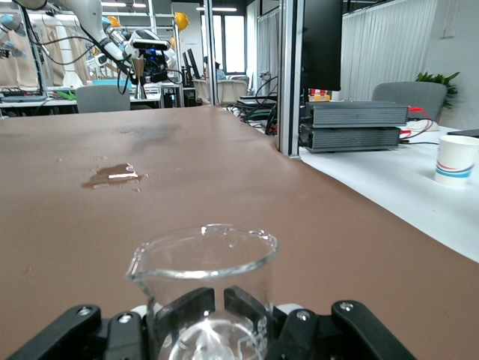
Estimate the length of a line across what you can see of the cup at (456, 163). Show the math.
Physical size ≈ 9.4 cm
Edges: (453, 185), (460, 136)
Size in pixels = √((460 − 453)² + (185 − 136)²) = 49 px
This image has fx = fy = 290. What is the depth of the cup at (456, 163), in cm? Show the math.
Distance from the camera = focal length × physical size / size in pixels = 290 × 9.4 / 49 = 55.6 cm
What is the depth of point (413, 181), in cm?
56.9
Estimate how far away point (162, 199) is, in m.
0.496
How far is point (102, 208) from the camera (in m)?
0.464
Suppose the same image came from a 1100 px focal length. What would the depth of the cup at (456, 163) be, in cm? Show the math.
Distance from the camera = focal length × physical size / size in pixels = 1100 × 9.4 / 49 = 211.0 cm
